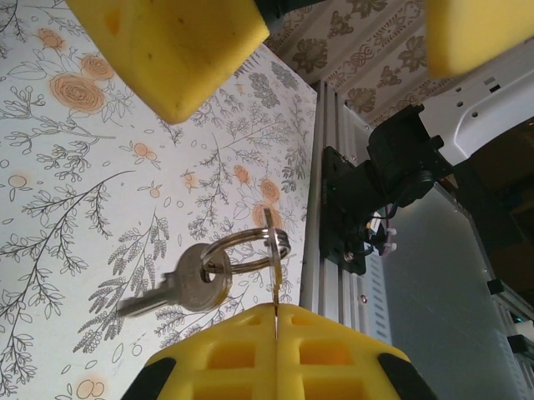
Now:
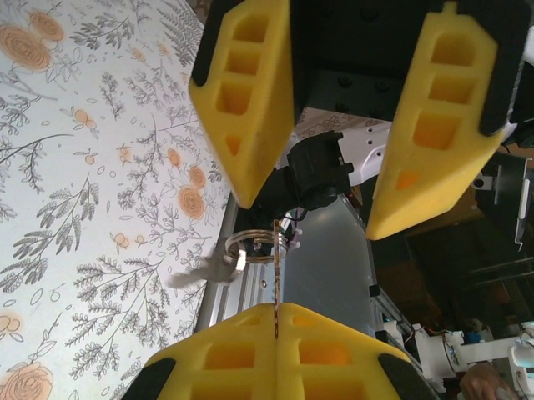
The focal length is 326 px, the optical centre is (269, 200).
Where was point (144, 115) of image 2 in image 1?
[204, 135]
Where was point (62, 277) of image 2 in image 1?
[141, 327]
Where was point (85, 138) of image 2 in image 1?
[147, 171]
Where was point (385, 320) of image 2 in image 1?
[515, 320]
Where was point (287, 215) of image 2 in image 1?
[375, 215]
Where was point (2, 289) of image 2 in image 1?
[82, 350]
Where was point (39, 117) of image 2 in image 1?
[100, 159]
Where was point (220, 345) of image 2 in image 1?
on the gripper
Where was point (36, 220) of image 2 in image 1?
[108, 268]
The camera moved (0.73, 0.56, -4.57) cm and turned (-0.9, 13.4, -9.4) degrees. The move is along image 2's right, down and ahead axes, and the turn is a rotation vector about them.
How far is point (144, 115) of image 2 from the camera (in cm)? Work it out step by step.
Match in image 1: (204, 135)
Lens distortion: small
With the camera's turn undone = (204, 135) rotated by (0.9, -13.4, 9.4) degrees = (133, 107)
Shift in x = 133 - 144 = -11 px
Pixels from centre = 133 - 269 = -136 px
Depth = (focal length * move right - pixels from centre * move ahead) / shift = (326 * 0.73 - (-136) * (-4.57)) / (-11) = (237.98 - 621.52) / (-11) = -383.54 / (-11) = 34.9 cm
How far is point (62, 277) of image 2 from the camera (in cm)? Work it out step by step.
Match in image 1: (141, 327)
Lens distortion: small
With the camera's turn undone = (141, 327) rotated by (0.9, -13.4, 9.4) degrees = (21, 306)
Shift in x = 21 - 62 = -41 px
Pixels from centre = 21 - 269 = -248 px
Depth = (focal length * move right - pixels from centre * move ahead) / shift = (326 * 0.73 - (-248) * (-4.57)) / (-41) = (237.98 - 1133.36) / (-41) = -895.38 / (-41) = 21.8 cm
